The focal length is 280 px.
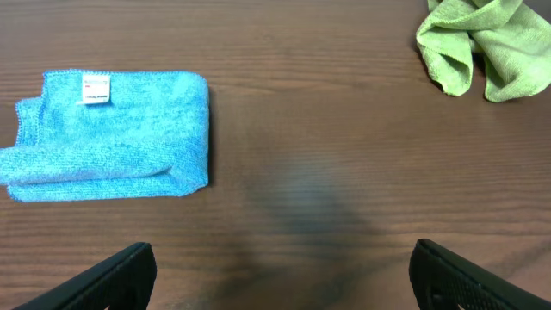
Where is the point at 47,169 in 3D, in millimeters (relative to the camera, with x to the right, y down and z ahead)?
(-164, 10, 198)

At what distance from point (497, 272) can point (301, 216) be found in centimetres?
14.3

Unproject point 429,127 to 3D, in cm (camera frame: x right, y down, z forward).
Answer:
(15.0, -2.8, 27.6)

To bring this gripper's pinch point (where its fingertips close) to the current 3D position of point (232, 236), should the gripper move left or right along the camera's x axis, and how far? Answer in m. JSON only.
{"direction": "left", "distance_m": 0.033}

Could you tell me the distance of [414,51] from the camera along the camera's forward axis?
0.352 metres

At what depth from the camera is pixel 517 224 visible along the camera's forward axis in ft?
0.711

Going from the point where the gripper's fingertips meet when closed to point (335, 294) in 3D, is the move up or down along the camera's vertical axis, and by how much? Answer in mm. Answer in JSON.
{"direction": "down", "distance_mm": 59}

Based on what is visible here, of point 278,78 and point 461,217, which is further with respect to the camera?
point 278,78

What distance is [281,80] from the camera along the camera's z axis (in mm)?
316

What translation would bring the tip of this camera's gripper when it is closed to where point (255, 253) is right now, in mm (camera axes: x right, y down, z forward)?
(-15, 37, 107)

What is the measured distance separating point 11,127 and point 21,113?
0.166 feet

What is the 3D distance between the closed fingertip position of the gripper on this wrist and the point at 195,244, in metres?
0.130

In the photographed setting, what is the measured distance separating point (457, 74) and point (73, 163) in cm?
37.6

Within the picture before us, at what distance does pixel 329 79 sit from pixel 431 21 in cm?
14.0

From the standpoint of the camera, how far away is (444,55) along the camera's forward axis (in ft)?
1.038

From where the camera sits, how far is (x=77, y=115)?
0.782ft

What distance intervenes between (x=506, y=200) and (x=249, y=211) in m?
0.212

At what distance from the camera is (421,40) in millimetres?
330

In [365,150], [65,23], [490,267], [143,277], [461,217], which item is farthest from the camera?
[65,23]

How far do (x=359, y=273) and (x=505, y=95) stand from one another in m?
0.249

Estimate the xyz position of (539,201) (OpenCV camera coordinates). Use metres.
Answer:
(0.215, 0.038, 0.228)

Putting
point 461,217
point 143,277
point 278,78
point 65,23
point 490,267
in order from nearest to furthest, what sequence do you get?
point 143,277 < point 490,267 < point 461,217 < point 278,78 < point 65,23

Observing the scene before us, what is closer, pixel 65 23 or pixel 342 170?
pixel 342 170

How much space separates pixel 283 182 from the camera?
9.36 inches

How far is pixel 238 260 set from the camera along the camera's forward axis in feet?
0.654

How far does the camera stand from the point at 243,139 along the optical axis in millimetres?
264

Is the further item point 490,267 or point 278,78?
point 278,78
